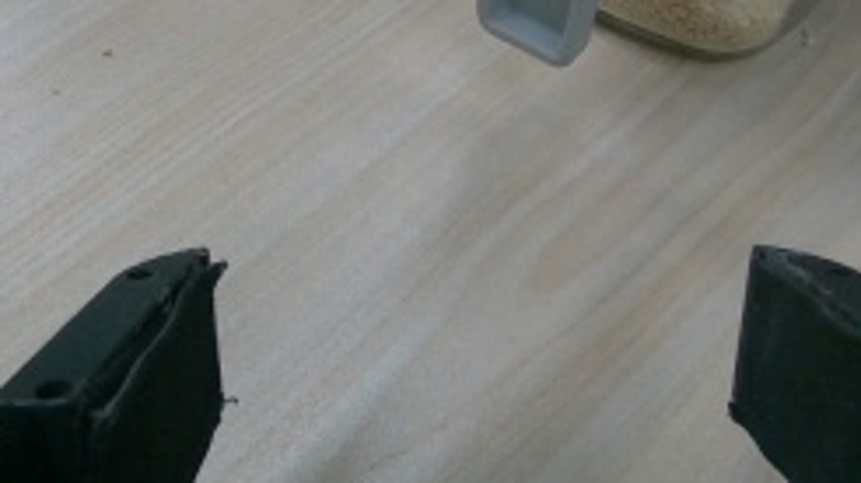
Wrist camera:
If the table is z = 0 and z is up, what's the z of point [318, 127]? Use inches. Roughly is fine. Approximately 0 inches
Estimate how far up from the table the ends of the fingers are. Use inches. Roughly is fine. Approximately 1 inch
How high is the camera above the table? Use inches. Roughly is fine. Approximately 5 inches
